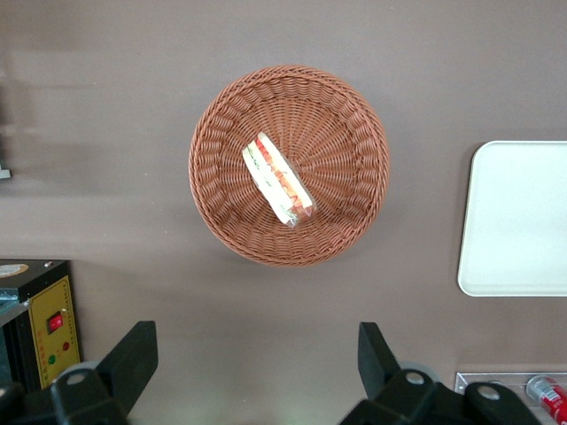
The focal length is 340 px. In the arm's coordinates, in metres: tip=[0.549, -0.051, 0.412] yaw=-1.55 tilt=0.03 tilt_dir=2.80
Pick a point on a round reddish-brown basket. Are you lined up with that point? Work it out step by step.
Round reddish-brown basket: pixel (320, 123)
Going straight down, the gripper lands at: (277, 215)
Gap right in the picture ≈ 0.065 m
Gap up in the picture ≈ 0.122 m
Picture right, in the arm's axes = (cos(yaw), sin(yaw)) = (cos(-1.55), sin(-1.55)) = (0.021, -1.000)
Picture up, in the arm's axes = (-sin(yaw), cos(yaw)) = (1.000, 0.021)
Move = gap right * picture right + gap up * picture up = 0.065 * (0.021, -1.000) + 0.122 * (1.000, 0.021) = (0.123, -0.062) m
Goal = tip + move = (0.549, -0.051) + (0.123, -0.062) = (0.672, -0.113) m
Length of the move = sqrt(0.123^2 + (-0.062)^2) = 0.138 m
Lined up (within 0.02 m)? 0.138 >= 0.02, so no
